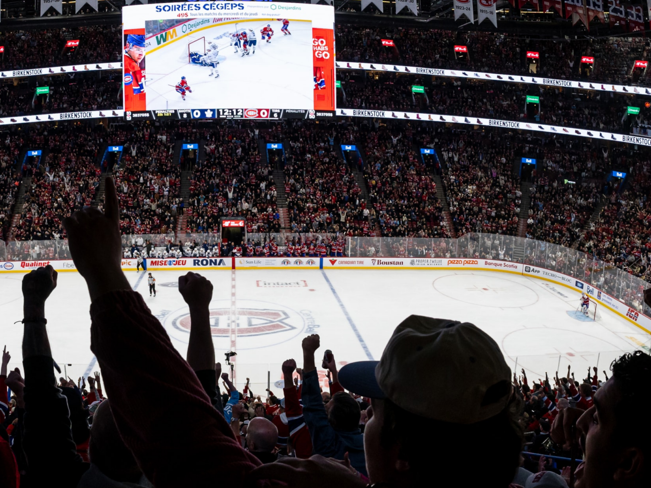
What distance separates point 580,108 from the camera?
1768 inches

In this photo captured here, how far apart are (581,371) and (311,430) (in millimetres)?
20991

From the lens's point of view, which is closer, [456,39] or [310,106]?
[310,106]

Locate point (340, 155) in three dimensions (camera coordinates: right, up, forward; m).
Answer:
(0.78, 4.99, 44.23)

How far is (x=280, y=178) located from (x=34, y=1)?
17112mm

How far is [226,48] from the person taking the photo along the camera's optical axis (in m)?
35.5

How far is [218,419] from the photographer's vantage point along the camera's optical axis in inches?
54.3

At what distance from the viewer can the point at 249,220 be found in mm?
38640

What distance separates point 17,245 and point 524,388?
2679 centimetres

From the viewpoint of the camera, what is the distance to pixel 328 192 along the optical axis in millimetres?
40976

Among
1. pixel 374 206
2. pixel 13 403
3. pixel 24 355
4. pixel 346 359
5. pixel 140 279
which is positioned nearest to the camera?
pixel 24 355

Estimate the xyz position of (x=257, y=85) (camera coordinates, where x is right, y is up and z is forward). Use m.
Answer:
(-3.21, 7.30, 35.77)

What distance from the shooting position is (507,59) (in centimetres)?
4497

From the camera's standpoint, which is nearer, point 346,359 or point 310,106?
point 346,359

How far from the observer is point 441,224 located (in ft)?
131

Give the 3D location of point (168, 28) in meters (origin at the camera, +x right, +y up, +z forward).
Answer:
(-7.25, 9.88, 35.07)

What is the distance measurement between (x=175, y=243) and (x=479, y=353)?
3489 centimetres

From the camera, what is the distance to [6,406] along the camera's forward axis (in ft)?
30.5

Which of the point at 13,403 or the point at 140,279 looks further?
the point at 140,279

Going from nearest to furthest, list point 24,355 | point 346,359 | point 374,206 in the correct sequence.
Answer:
1. point 24,355
2. point 346,359
3. point 374,206

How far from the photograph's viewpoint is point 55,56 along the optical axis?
4207 centimetres

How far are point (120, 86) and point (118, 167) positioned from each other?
562 centimetres

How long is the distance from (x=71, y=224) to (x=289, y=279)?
32.2 meters
